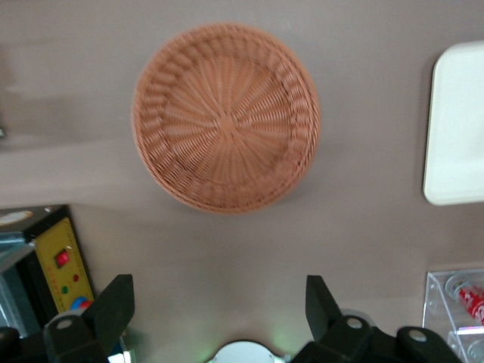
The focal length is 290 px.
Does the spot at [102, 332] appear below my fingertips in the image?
Yes.
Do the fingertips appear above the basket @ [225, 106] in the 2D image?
No.
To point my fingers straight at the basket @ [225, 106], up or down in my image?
Up.
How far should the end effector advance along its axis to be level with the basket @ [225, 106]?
0.351 m.
